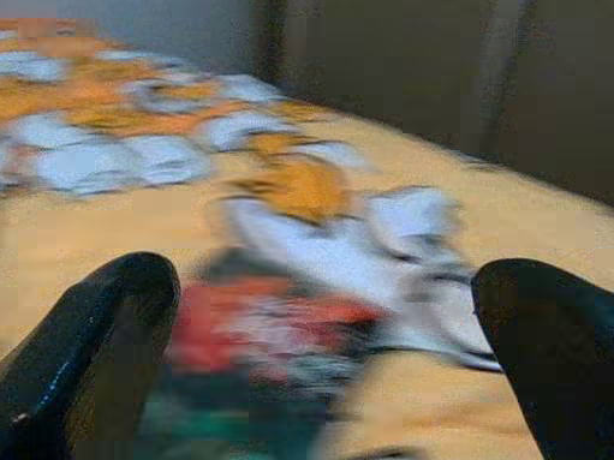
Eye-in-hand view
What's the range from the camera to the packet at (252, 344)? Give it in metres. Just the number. 0.289
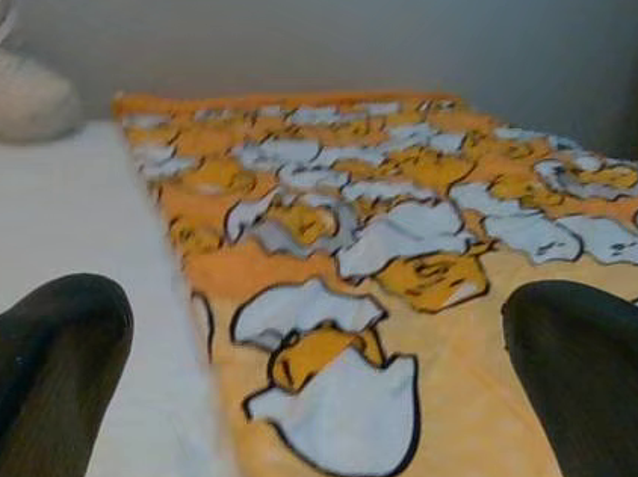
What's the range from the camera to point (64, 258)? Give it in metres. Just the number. 0.640
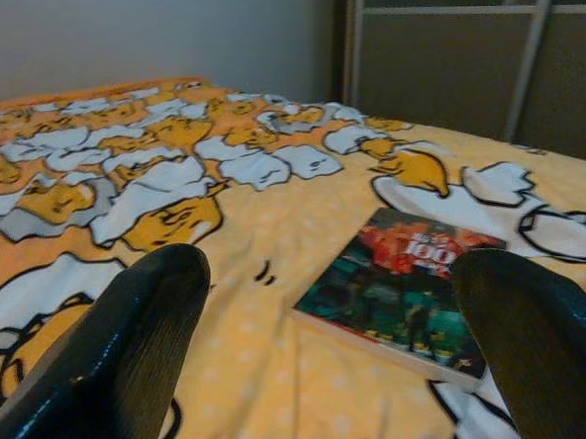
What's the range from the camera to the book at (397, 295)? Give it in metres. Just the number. 0.331
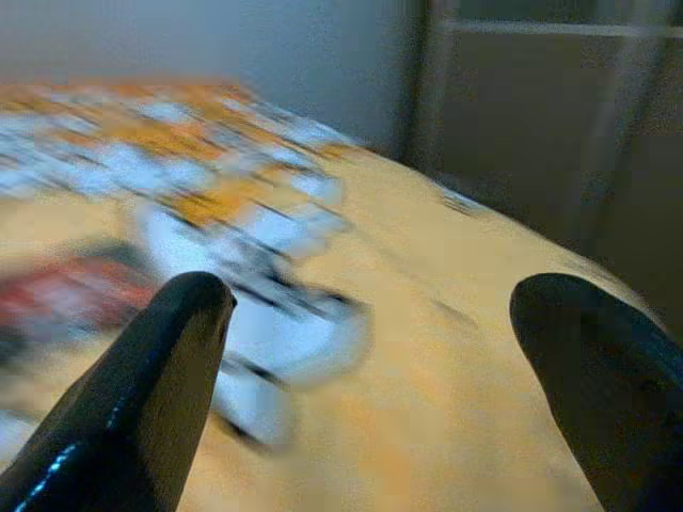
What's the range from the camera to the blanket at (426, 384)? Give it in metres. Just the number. 0.271
